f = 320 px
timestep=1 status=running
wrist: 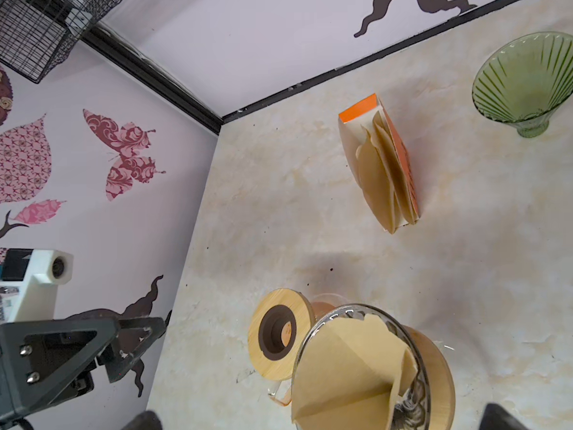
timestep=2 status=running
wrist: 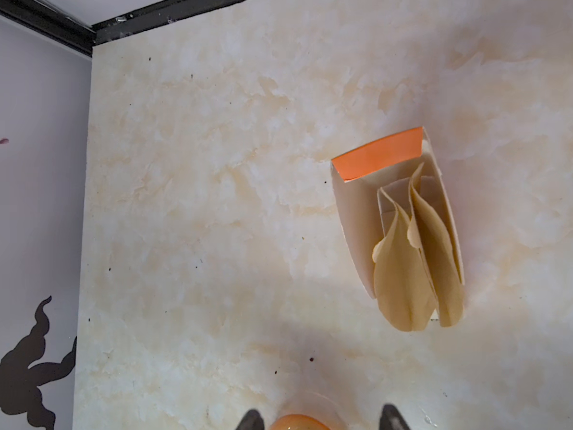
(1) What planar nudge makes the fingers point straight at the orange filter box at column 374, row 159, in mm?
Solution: right: 33, up: 44
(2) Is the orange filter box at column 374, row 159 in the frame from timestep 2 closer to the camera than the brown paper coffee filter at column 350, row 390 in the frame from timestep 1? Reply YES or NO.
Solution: YES
